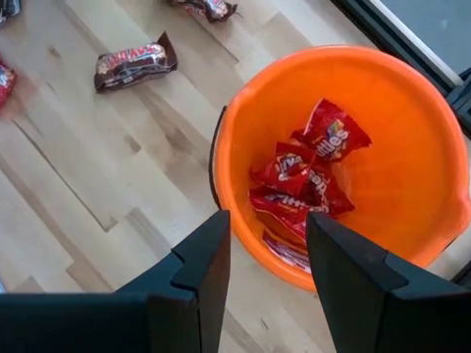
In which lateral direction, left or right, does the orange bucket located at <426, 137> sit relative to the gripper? right
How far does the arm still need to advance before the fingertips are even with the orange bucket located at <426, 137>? 130mm
